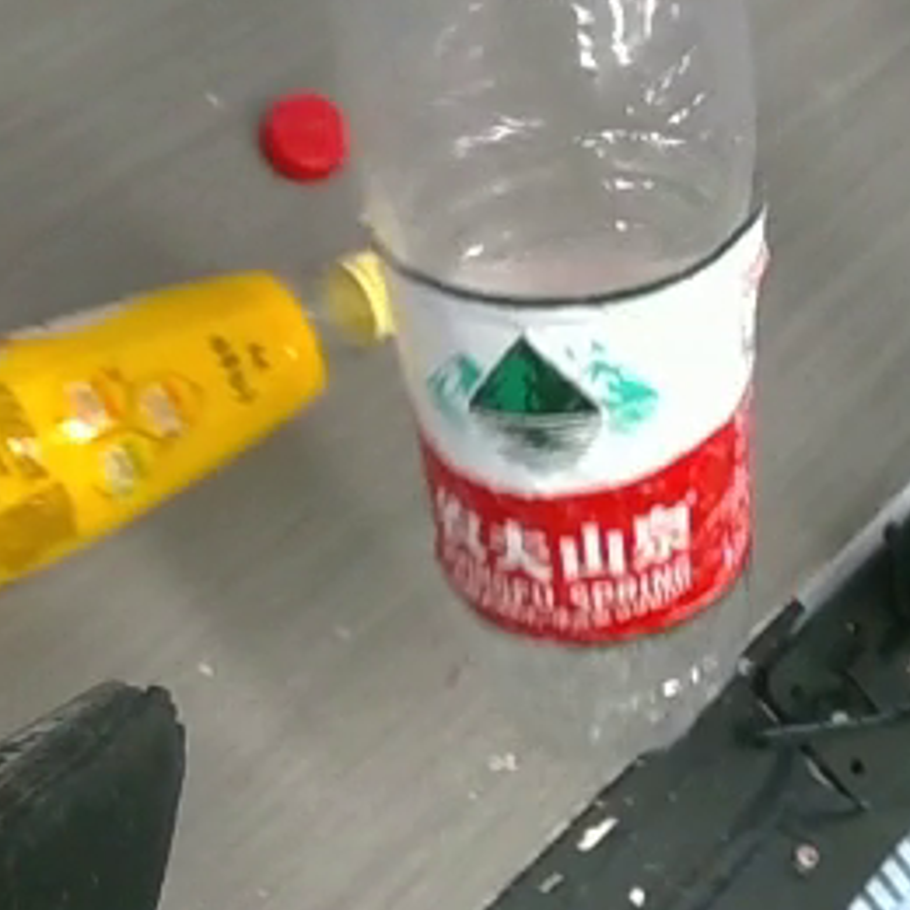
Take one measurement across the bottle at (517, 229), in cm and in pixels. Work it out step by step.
Actual size ~ 6.1 cm
Edge pixels: (375, 240), (762, 211)
Size in pixels = sqrt((762 - 375)**2 + (240 - 211)**2) = 388 px
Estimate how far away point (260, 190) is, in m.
0.508
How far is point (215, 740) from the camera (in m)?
0.464
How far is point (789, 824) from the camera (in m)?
0.545
